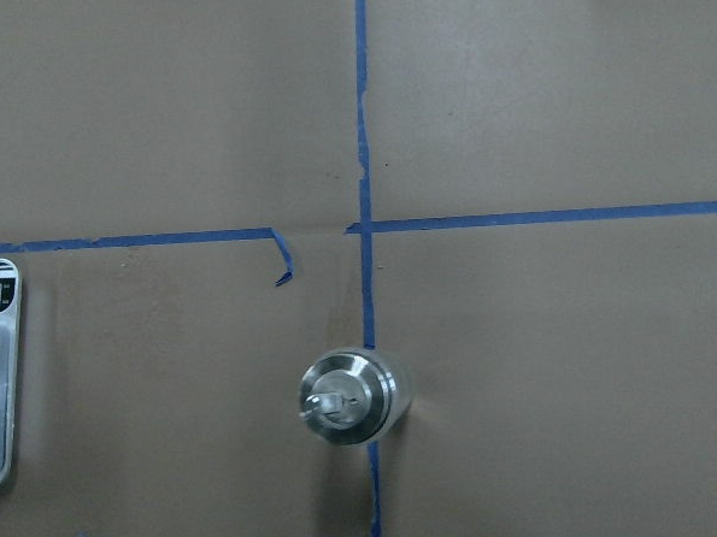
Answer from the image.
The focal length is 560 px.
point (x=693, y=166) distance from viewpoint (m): 0.472
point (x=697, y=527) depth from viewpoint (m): 0.439
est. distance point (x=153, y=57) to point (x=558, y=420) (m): 0.509
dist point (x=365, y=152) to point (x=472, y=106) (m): 0.105
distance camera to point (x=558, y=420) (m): 0.462
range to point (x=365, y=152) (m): 0.511
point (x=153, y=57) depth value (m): 0.553
